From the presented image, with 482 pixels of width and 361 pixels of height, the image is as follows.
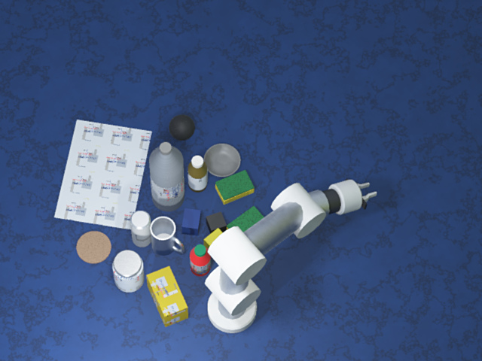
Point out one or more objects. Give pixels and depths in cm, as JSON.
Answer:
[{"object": "block", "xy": [191, 222], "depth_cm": 430.1}]

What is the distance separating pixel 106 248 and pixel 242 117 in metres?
0.535

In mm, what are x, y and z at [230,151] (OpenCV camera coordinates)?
(-30, -79, 4431)

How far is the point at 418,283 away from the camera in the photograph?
429.5 cm

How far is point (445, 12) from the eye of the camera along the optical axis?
15.212 ft

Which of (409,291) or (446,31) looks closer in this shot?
(409,291)

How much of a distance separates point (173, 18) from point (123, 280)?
33.22 inches

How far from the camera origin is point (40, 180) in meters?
4.396

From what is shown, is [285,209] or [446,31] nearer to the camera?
[285,209]

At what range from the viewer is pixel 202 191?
4391 millimetres

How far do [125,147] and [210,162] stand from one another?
0.238m

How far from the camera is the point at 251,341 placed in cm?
422.0

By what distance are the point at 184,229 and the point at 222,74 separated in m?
0.495

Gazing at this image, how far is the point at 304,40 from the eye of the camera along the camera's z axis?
4.590 meters

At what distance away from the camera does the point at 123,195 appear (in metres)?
4.382

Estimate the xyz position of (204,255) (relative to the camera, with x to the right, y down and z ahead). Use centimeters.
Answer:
(-9.5, 19.4, 419.9)

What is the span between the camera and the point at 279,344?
421.7 cm
